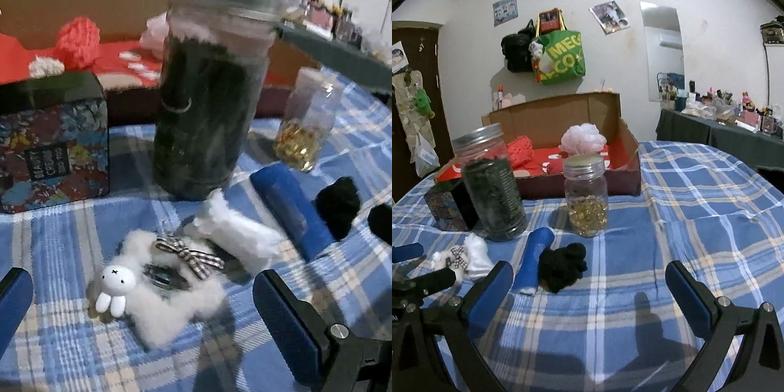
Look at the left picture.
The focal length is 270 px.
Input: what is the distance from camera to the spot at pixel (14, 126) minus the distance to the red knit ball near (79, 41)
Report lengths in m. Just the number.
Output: -0.142
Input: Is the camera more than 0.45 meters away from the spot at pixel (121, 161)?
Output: No.
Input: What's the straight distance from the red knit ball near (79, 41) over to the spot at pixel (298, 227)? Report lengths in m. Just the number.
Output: 0.274
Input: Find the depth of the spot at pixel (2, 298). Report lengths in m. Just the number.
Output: 0.071
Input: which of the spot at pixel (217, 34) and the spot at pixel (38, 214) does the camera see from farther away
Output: spot at pixel (38, 214)
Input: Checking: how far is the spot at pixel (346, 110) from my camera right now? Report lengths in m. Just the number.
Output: 0.375
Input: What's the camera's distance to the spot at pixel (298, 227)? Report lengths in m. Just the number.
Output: 0.167
